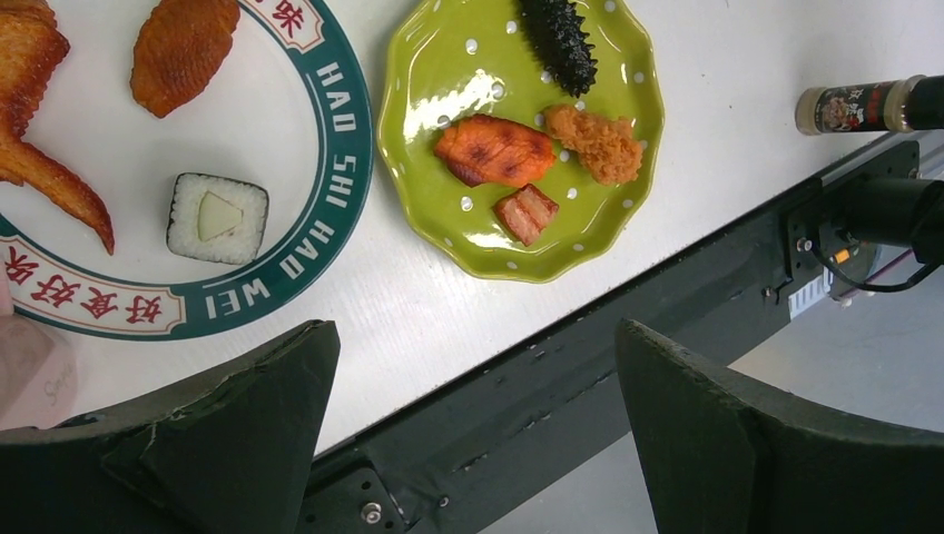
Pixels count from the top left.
> A scanner reads this picture one horizontal line at a time, beginning with the bottom line. Which of the black-capped spice bottle near [886, 106] or the sushi roll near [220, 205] does it reach first?
the sushi roll
> Would pushing the black-capped spice bottle near [886, 106] to the right, as seen from the camera, move it toward the sushi roll?
no
> Which statement about distance from the camera is false: the black-capped spice bottle near [886, 106] is nearer or the sushi roll is nearer?
the black-capped spice bottle is nearer
> Suppose the frame gets spun around a half turn. Would the black-capped spice bottle near [886, 106] then be to the right or left of the sushi roll?
left
> Would the sushi roll need a longer hook than the black-capped spice bottle near [886, 106] to pull it in to the camera?
no
